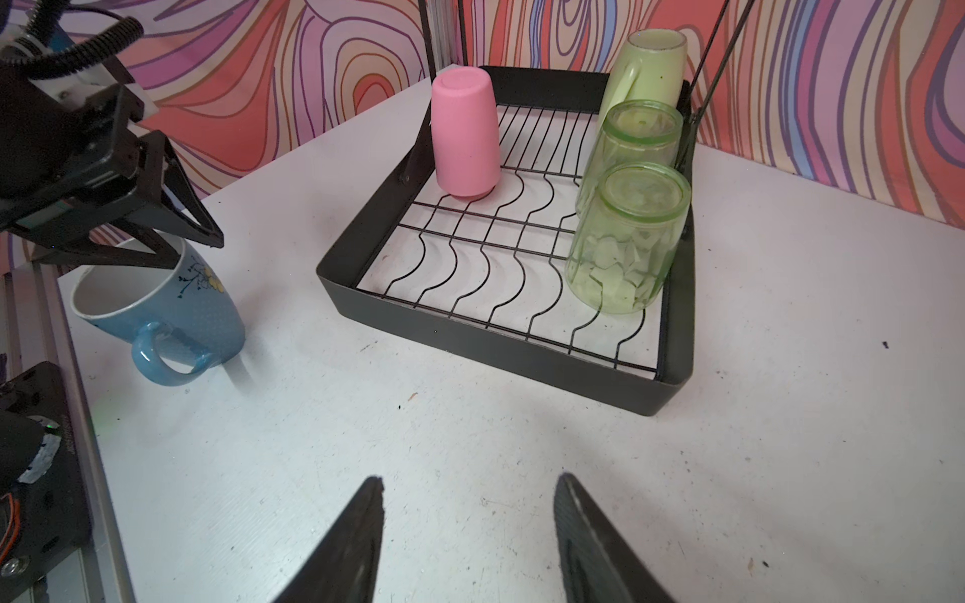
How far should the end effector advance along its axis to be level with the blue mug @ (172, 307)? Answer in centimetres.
approximately 16.8 centimetres
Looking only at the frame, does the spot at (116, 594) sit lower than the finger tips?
yes
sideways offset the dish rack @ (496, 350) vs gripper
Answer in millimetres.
right 27 millimetres
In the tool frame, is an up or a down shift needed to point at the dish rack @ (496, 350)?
down
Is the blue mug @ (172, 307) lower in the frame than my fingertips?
no
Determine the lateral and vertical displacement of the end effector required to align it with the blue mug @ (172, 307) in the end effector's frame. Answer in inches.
left 8.6 inches and down 1.3 inches
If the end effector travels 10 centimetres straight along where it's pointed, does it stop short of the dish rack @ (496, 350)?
yes
